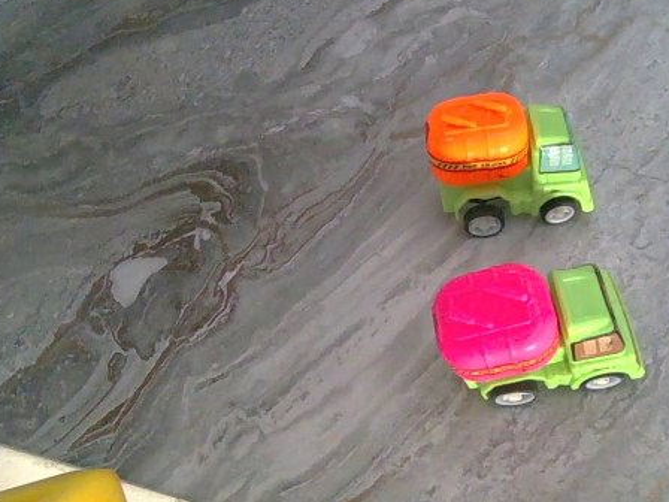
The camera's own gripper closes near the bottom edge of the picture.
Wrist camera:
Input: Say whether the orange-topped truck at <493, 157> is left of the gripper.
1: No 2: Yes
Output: 1
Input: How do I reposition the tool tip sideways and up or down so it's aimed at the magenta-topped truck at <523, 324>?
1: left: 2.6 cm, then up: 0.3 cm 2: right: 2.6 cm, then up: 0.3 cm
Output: 2
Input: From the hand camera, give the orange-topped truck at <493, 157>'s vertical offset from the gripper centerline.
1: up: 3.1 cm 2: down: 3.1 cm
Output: 1
